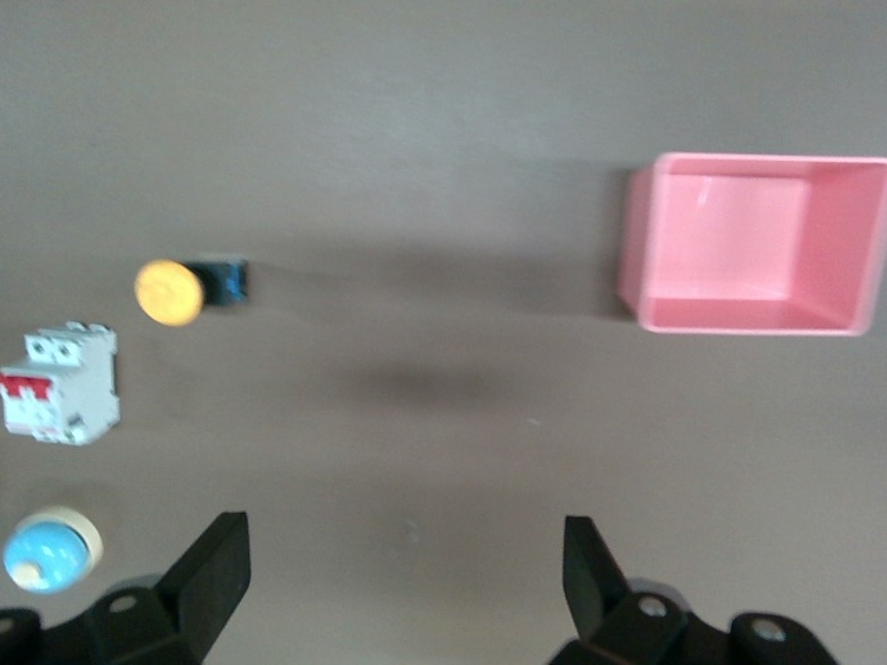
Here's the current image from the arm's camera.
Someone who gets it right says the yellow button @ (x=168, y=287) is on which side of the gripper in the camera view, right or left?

left

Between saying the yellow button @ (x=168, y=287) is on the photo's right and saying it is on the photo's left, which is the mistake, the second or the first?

the first

